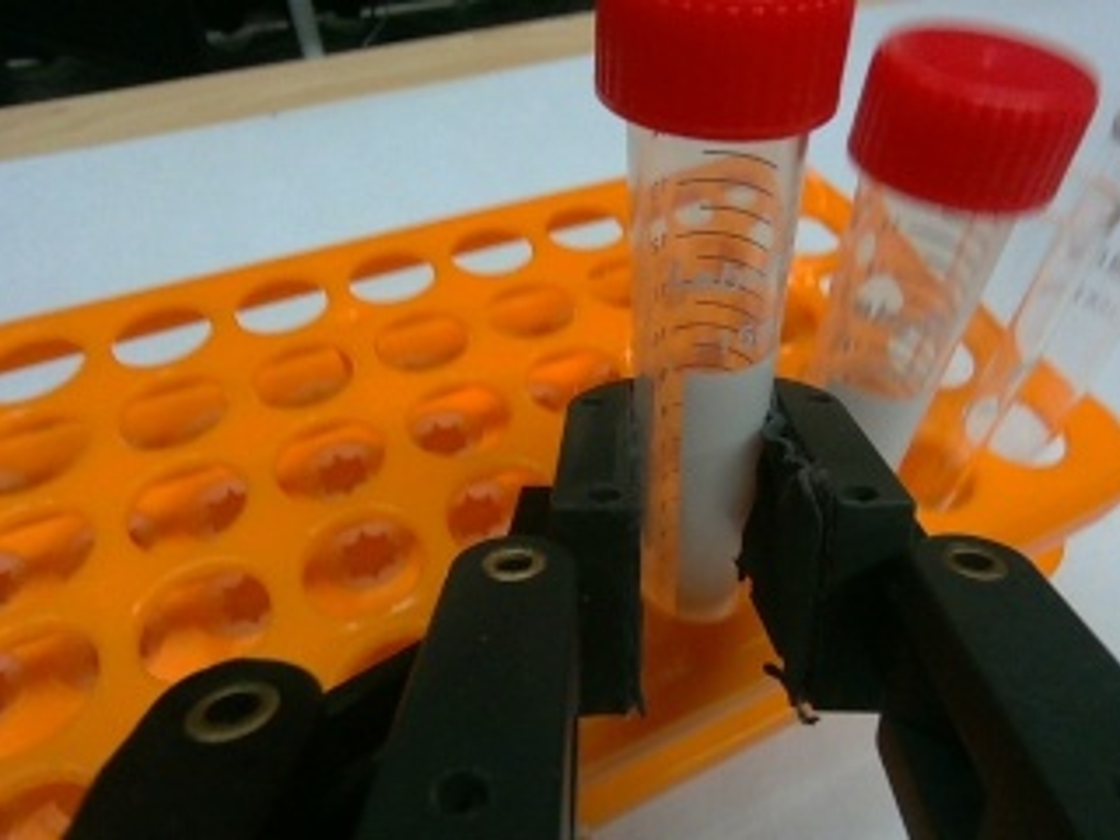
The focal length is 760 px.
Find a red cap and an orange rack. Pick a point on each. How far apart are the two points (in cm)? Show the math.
Red cap: pixel (978, 99), depth: about 6.4 cm
Orange rack: pixel (208, 460), depth: about 12.9 cm
Difference across the image: about 10.7 cm
Depth difference = 12.9 - 6.4 = 6.5 cm
Straight-line distance = sqrt(difference across the image^2 + depth difference^2) = sqrt(10.7^2 + 6.5^2) = 12.5 cm
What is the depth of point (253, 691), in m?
0.062
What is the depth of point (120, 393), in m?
0.138
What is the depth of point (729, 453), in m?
0.082
